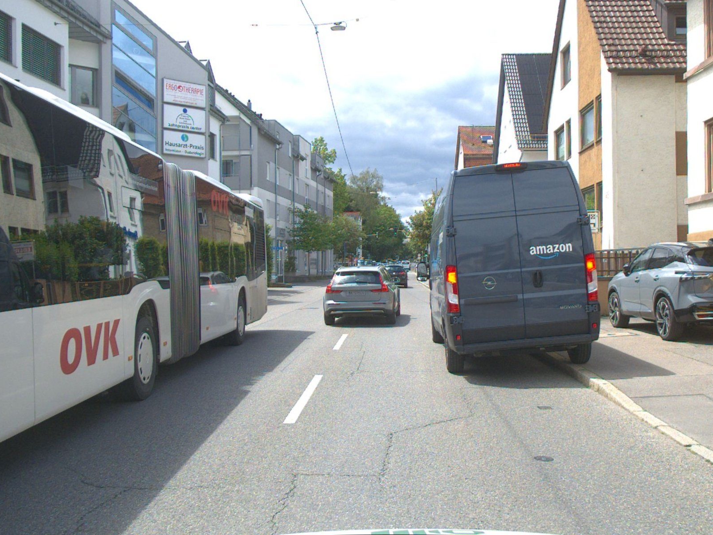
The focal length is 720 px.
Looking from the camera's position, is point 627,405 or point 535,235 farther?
point 535,235

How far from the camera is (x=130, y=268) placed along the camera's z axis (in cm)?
857

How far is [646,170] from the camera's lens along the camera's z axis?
22.7m

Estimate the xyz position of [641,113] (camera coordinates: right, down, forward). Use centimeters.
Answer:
(916, -472, 2270)

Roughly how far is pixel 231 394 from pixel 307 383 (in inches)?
41.5

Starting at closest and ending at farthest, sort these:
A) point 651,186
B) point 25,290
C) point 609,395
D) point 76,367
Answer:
point 25,290 → point 76,367 → point 609,395 → point 651,186

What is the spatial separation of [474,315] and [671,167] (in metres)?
16.2

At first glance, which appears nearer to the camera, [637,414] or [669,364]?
[637,414]

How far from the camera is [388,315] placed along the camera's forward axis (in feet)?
60.5

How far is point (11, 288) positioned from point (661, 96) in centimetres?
2178

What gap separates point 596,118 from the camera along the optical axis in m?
24.7

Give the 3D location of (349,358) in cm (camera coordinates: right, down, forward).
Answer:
(-11, 140, 1170)

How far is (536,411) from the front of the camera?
24.3ft

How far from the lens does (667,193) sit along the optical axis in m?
22.7

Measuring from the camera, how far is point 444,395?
835 centimetres

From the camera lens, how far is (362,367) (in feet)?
34.9

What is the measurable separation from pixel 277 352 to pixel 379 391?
4405mm

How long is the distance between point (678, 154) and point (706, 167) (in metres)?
7.00

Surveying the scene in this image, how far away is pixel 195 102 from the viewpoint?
1288 inches

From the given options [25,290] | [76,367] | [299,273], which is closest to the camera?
[25,290]

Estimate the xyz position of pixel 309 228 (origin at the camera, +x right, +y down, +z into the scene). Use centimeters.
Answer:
(-413, -328, 6320)

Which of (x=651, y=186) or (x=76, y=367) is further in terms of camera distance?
(x=651, y=186)

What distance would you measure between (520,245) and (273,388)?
3628mm
